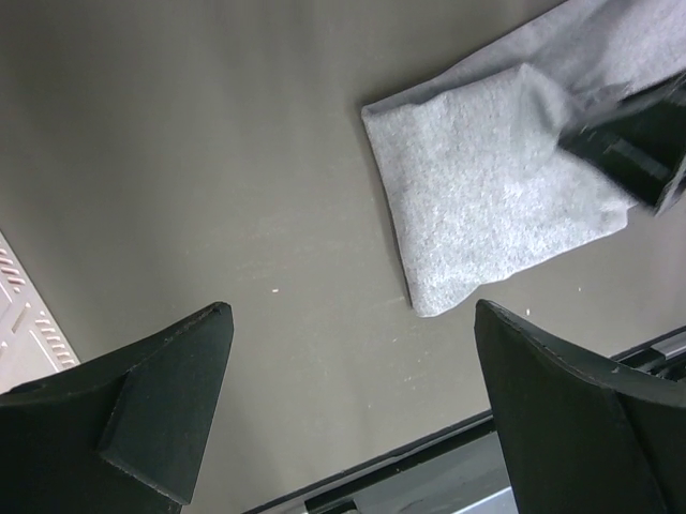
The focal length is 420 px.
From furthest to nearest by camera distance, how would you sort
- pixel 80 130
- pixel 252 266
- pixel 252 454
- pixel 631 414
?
1. pixel 252 454
2. pixel 252 266
3. pixel 80 130
4. pixel 631 414

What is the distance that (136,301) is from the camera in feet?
0.877

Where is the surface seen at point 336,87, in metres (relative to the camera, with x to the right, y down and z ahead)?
(-0.007, -0.102, 0.250)

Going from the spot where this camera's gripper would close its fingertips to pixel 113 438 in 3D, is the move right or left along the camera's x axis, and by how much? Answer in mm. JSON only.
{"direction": "left", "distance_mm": 45}

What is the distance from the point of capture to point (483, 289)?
0.369 meters

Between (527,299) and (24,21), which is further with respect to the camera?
(527,299)

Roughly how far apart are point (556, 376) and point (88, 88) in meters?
0.241

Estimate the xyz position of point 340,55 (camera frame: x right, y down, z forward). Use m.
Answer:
(-0.005, -0.118, 0.243)

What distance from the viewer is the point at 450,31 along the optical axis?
0.259 m

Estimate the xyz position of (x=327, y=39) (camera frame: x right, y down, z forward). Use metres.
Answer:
(-0.012, -0.125, 0.237)

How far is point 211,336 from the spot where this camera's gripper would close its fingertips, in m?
0.048

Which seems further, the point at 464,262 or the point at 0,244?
the point at 464,262

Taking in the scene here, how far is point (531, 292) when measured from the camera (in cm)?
39.3

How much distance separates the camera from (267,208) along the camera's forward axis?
0.269m

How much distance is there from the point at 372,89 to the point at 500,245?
0.152 meters

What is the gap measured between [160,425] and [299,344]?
0.764 ft

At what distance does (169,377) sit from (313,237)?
19.5 cm

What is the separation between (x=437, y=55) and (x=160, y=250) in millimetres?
212

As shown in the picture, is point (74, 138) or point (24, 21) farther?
point (74, 138)

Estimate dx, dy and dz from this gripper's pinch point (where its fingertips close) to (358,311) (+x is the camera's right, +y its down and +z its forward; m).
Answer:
(0.007, 0.023, 0.183)

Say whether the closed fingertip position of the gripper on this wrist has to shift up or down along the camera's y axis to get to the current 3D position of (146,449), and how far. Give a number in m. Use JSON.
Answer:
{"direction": "down", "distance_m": 0.022}

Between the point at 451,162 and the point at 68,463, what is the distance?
0.779 feet

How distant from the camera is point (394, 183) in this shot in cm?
27.0

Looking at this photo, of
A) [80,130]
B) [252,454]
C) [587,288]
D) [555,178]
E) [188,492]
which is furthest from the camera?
[587,288]

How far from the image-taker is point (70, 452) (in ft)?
0.216

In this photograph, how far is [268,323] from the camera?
1.013ft

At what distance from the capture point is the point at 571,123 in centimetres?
29.1
